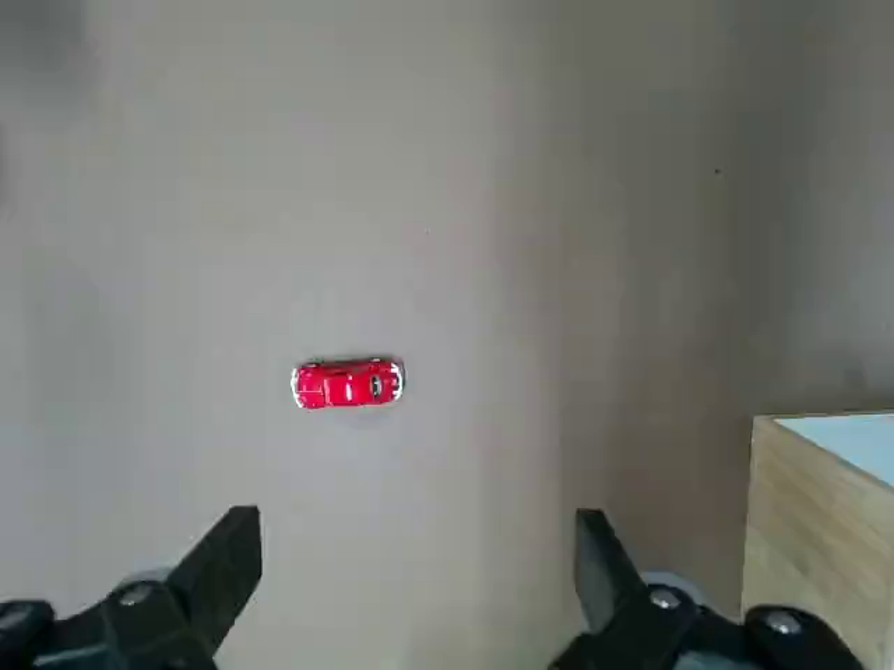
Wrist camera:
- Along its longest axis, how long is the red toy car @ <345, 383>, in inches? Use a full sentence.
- Measured along its longest side, the red toy car @ <345, 383> is about 4.6 inches.
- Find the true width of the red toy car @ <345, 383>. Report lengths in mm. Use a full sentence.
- The breadth of the red toy car @ <345, 383> is about 45 millimetres.
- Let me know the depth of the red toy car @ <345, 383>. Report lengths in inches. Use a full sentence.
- The camera is separated from the red toy car @ <345, 383> by 21.8 inches.
